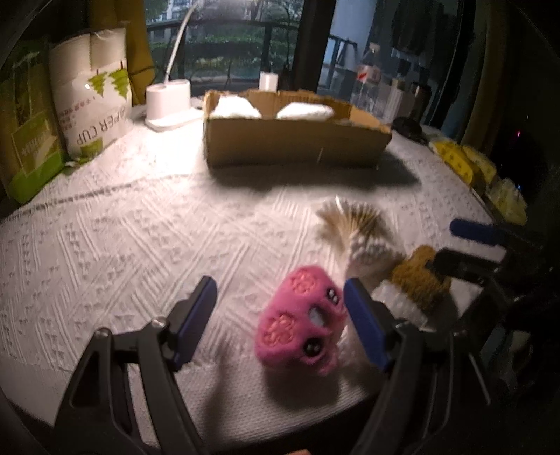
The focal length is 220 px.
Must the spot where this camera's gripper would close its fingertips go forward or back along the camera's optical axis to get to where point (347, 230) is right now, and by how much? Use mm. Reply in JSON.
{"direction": "forward", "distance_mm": 40}

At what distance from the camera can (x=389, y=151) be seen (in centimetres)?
37.4

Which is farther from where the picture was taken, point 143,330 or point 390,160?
point 390,160

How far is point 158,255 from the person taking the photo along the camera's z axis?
15.5 centimetres

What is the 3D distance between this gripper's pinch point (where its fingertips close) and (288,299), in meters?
0.015

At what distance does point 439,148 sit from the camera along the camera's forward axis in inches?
15.76

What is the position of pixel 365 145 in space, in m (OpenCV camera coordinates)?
(0.123, -0.113, 0.268)

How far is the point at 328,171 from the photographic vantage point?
0.277 m

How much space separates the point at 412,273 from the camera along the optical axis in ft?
0.482

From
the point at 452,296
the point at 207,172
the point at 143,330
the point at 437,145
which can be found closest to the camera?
the point at 143,330

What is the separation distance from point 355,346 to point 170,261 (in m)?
0.147

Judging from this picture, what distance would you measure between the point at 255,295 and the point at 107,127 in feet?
1.102

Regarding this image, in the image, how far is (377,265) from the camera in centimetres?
15.7

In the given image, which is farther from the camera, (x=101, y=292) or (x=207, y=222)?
(x=207, y=222)

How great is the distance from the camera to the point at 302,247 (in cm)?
18.6

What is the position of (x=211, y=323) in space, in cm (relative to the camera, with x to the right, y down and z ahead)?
(-4.5, 6.6, 12.9)

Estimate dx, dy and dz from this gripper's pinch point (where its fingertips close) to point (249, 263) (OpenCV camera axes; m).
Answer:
(-0.023, -0.005, 0.036)

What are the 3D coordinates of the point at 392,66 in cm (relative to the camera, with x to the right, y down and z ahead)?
(104.0, -145.6, 134.4)

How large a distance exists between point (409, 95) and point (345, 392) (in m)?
0.703

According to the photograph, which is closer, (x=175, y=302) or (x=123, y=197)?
(x=175, y=302)

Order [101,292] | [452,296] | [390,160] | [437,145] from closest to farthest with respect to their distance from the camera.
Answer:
1. [101,292]
2. [452,296]
3. [390,160]
4. [437,145]

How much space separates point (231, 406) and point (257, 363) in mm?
35

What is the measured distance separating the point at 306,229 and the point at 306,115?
128 millimetres

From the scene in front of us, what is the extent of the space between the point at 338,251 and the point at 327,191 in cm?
8.8

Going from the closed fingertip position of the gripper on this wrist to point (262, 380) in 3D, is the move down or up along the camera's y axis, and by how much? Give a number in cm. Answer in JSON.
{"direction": "down", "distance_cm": 6.2}

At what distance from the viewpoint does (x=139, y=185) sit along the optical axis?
207 mm

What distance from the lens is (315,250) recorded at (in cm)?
18.6
